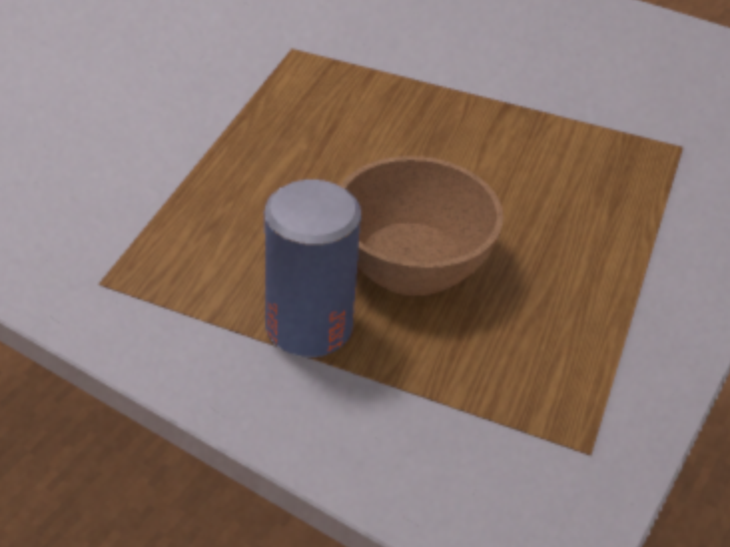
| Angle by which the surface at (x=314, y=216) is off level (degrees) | 0° |
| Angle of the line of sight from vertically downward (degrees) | 46° |
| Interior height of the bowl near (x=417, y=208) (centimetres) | 5cm |
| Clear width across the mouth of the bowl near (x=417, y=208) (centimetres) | 12cm |
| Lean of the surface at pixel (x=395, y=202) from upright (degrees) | 30° |
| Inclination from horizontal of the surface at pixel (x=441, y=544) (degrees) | 0° |
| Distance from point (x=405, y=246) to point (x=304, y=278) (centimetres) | 16cm |
